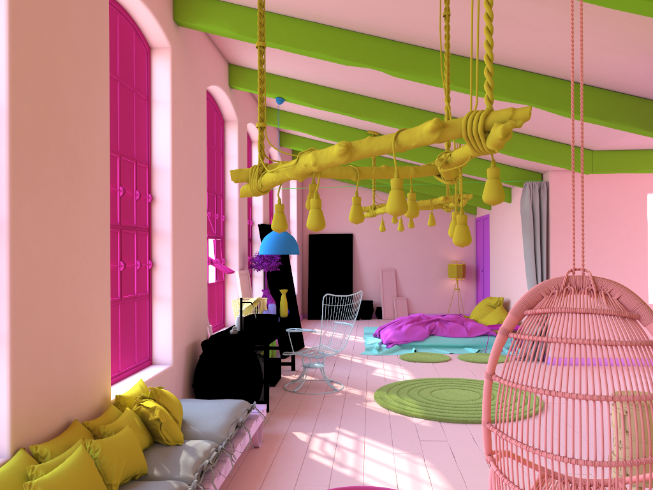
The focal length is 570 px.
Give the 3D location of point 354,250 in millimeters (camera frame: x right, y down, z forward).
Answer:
(742, -29, 14778)

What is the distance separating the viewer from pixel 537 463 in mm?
4576

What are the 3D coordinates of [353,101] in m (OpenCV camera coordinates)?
(0.34, -1.87, 7.06)

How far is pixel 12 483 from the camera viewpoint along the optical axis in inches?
100

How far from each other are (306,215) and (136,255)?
10.2 m

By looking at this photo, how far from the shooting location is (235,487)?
4136mm

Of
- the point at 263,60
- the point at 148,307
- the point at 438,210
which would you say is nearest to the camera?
the point at 263,60

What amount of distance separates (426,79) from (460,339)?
6.09 m

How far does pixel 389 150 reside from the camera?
8.67 ft

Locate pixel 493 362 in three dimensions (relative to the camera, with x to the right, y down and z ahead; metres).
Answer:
(0.74, 0.49, 2.51)

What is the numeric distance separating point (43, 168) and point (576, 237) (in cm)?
757

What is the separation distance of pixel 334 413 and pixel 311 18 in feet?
12.9

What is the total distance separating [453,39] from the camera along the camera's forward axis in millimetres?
4673

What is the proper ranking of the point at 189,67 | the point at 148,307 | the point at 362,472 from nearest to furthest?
1. the point at 362,472
2. the point at 148,307
3. the point at 189,67

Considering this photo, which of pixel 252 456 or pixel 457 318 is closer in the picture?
pixel 252 456

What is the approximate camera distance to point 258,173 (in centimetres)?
353

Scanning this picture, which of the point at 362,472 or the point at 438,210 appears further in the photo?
the point at 438,210

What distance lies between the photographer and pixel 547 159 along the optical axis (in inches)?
271

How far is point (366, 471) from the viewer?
442cm

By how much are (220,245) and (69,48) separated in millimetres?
4398

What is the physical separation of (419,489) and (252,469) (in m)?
1.32

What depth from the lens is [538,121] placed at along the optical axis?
6269mm

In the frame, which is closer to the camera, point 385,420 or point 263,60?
point 263,60
